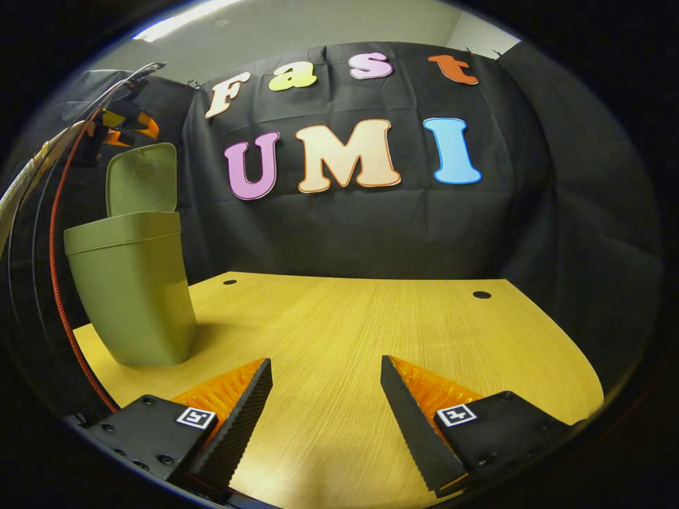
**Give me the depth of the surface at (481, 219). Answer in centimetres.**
62.5 cm

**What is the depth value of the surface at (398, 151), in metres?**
0.668 m

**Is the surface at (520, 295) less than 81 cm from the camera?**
yes

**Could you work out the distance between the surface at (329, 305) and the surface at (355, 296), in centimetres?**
8.9 cm

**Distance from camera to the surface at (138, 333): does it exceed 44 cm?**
no

